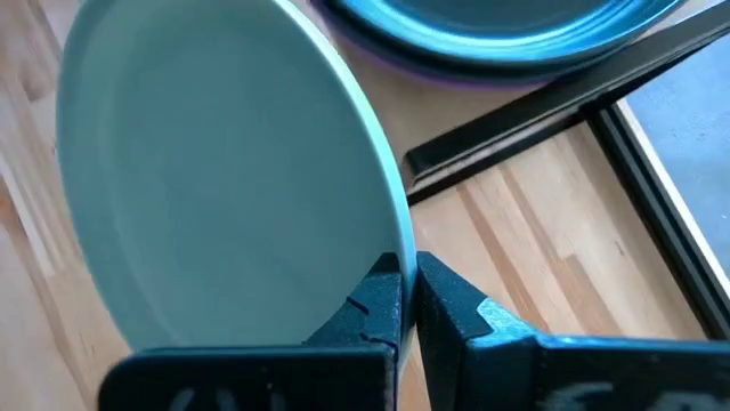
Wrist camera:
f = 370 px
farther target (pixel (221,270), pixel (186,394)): pixel (221,270)
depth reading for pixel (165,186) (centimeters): 16
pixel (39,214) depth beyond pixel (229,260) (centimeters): 16
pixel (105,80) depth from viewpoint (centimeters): 15
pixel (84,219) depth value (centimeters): 17
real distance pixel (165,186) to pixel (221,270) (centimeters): 4
